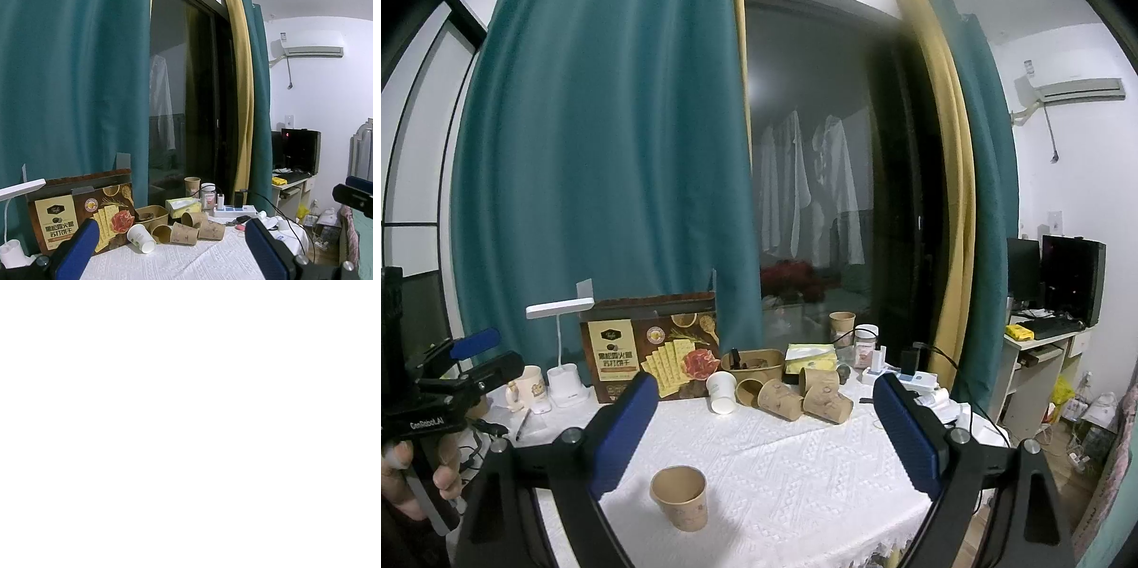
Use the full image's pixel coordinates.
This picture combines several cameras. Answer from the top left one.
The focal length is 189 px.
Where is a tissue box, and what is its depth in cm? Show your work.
Location: (183, 205)
Opposite edges: (167, 209), (201, 206)
Span in the image = √((201 − 167)² + (209 − 206)²) = 34 px
Actual span ≈ 14.0 cm
Depth = focal length × actual span ÷ span in the image = 189 × 14.0 ÷ 34 = 77.8 cm
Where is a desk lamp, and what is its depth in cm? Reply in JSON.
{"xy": [17, 191], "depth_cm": 29.1}
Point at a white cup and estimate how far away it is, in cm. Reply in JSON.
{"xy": [141, 239], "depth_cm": 56.1}
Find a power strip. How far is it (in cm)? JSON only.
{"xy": [235, 211], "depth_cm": 78.5}
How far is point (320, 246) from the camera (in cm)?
143.7
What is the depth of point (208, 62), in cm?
129.0
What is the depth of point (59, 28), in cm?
41.2
